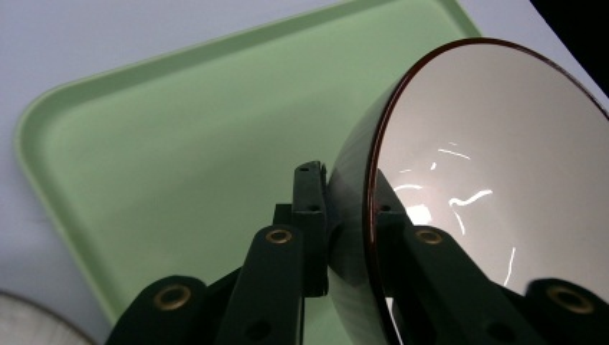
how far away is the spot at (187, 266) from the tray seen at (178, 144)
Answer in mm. about 70mm
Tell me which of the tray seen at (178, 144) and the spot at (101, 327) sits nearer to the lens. the spot at (101, 327)
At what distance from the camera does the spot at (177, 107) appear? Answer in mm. about 191mm
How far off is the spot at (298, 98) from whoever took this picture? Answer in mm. about 225mm
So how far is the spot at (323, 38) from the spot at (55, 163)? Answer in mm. about 201mm
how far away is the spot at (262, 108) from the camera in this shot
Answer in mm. about 212mm
